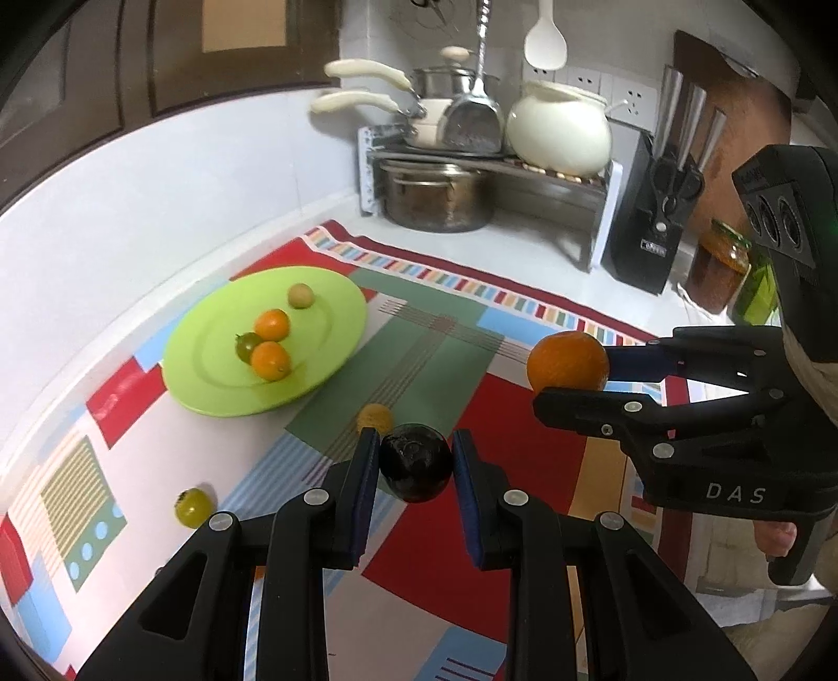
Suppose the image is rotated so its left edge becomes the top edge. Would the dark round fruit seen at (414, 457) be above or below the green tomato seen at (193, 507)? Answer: Below
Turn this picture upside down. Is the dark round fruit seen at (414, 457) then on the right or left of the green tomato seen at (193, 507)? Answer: Left
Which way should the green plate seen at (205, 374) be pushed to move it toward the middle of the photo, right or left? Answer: Right
